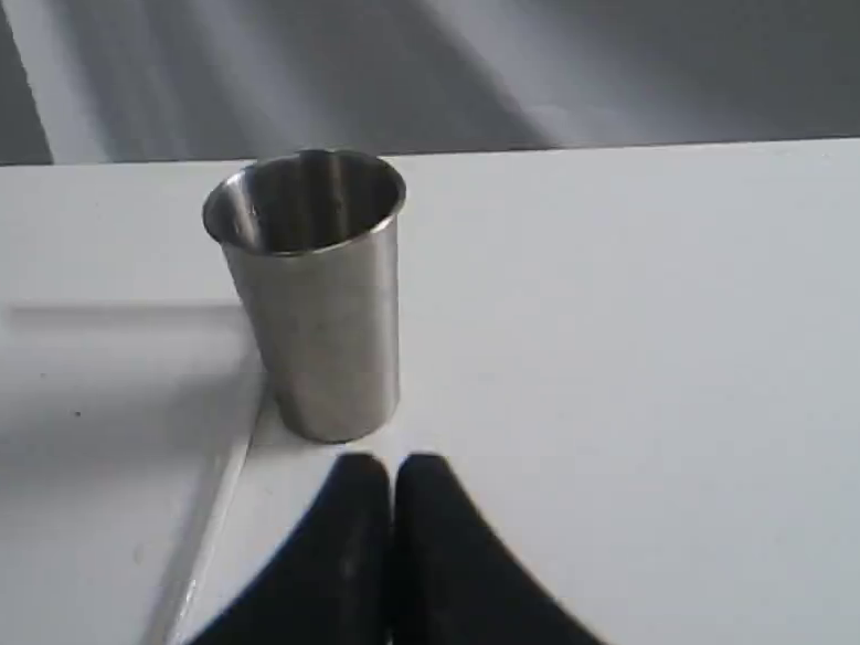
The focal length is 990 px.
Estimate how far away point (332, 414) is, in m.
0.471
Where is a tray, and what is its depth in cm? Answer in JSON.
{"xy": [4, 495], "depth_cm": 47.7}
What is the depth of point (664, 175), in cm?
66.8
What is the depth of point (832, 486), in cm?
43.8
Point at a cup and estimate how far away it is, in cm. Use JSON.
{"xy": [316, 293], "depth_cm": 41.7}
